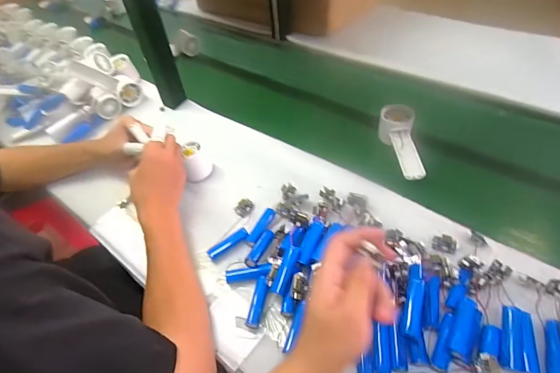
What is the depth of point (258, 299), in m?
0.454
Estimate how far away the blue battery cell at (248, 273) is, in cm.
48.4
